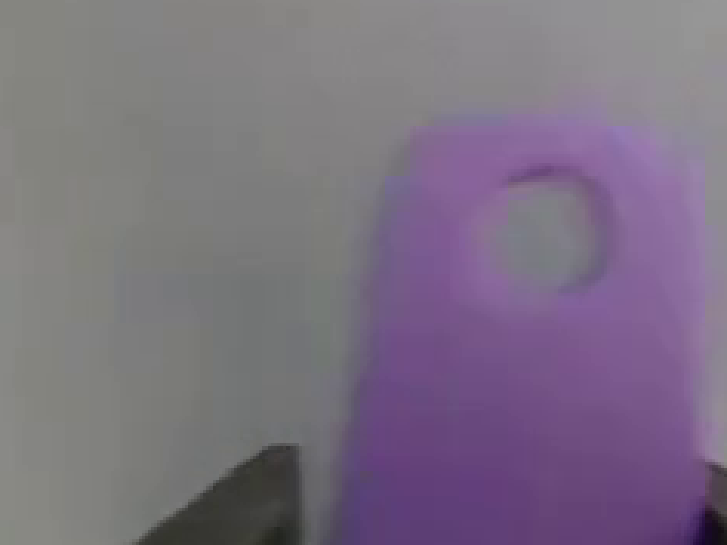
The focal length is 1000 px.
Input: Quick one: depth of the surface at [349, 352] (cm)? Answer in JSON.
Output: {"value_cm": 13.5}
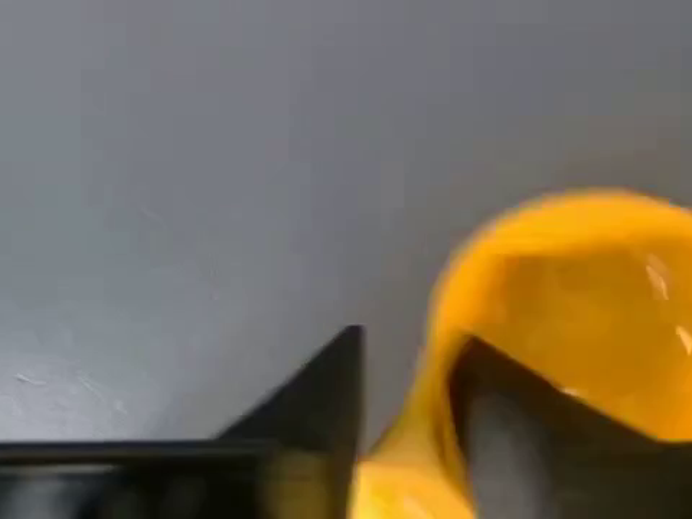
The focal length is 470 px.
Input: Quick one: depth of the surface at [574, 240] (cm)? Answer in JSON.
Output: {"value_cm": 10.0}
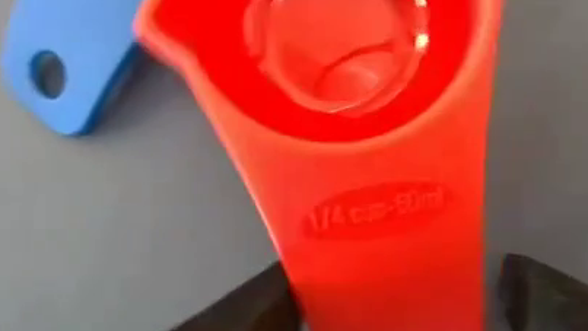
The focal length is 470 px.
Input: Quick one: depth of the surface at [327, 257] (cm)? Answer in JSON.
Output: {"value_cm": 8.0}
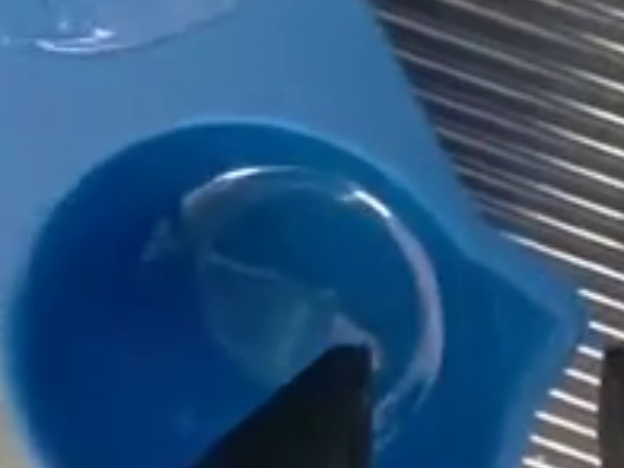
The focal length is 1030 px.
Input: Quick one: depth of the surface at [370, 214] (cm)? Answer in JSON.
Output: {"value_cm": 10.9}
